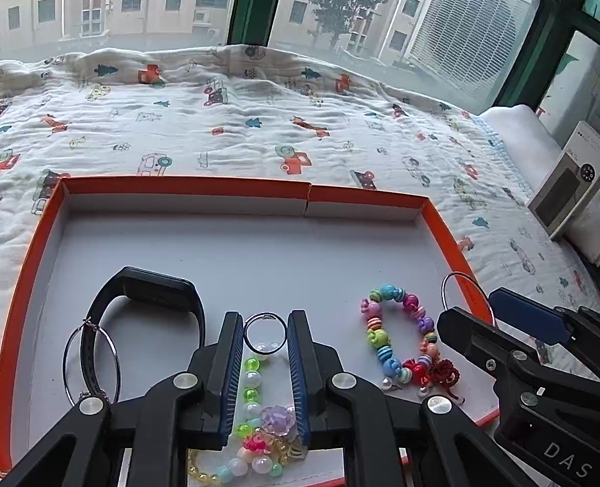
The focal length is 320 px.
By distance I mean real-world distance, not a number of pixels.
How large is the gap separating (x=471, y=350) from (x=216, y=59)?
40.3 centimetres

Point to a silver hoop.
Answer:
(91, 363)

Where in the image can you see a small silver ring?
(265, 333)

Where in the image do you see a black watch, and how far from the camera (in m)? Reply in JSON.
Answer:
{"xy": [149, 292], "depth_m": 0.152}

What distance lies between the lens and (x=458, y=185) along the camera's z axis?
36.3cm

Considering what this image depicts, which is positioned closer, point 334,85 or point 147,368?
point 147,368

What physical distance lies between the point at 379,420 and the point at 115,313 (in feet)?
0.50

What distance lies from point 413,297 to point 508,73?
68.3 centimetres

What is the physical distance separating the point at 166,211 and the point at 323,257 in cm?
11.8

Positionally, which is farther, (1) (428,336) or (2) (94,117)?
(2) (94,117)

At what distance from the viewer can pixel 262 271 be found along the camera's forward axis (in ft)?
0.67

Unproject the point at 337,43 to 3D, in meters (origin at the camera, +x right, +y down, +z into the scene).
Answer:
(0.066, -0.311, 0.419)

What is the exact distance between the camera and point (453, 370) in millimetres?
180

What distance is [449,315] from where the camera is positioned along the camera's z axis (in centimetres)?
13.7

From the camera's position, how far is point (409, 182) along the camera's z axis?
1.093ft

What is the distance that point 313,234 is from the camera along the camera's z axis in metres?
0.24

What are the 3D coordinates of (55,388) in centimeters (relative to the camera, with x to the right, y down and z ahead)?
(-12.5, 7.8, 11.4)

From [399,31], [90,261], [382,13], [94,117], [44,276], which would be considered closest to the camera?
[44,276]

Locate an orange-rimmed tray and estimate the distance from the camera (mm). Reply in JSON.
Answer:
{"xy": [185, 185], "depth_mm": 203}

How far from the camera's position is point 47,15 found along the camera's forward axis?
0.23 meters

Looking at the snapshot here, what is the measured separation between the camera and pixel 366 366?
0.588 ft
